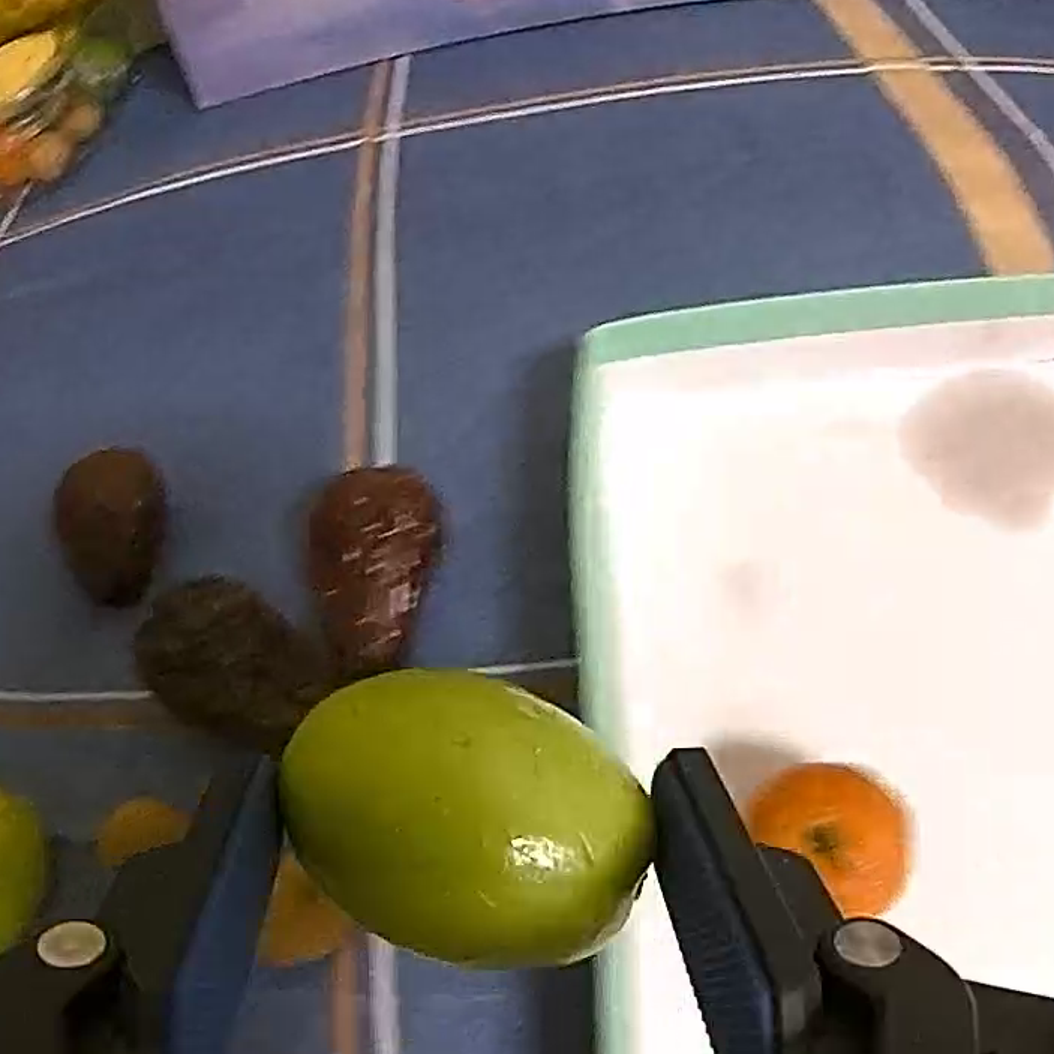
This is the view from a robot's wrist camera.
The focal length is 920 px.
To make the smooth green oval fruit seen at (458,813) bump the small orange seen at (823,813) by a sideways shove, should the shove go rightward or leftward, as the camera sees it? Rightward.
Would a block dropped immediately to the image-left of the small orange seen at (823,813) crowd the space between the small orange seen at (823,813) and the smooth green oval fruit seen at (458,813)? Yes.
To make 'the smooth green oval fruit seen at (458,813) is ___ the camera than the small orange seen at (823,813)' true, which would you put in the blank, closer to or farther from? Closer to.
